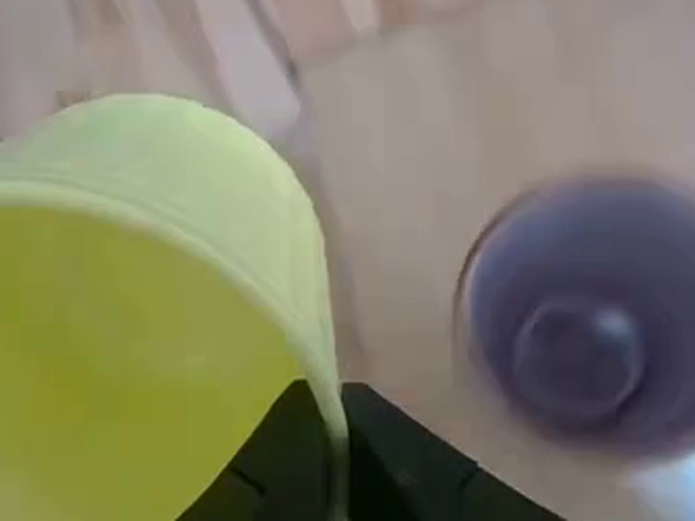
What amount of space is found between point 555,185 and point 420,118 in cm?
7.3

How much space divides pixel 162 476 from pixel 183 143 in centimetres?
6.9

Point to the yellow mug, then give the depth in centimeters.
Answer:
[40,342], 13.8 centimeters

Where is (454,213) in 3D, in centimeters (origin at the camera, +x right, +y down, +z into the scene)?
(5.0, -2.2, 32.9)

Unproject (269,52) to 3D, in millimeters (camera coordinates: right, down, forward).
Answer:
(-50, -132, 432)

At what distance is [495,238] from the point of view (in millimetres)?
219

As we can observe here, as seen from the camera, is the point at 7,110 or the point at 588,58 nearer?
the point at 588,58

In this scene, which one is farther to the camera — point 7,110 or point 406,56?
point 7,110

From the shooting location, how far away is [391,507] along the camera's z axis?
76 millimetres

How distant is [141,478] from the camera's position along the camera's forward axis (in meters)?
0.135

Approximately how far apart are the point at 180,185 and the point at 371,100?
27.1cm

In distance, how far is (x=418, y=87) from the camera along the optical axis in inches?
13.83

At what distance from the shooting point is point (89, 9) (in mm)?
478

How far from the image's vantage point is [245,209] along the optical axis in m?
0.103

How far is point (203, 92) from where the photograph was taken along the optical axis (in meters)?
0.434

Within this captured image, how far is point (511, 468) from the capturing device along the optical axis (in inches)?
11.97

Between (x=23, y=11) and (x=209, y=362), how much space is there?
0.458m

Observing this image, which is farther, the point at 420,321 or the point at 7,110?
the point at 7,110
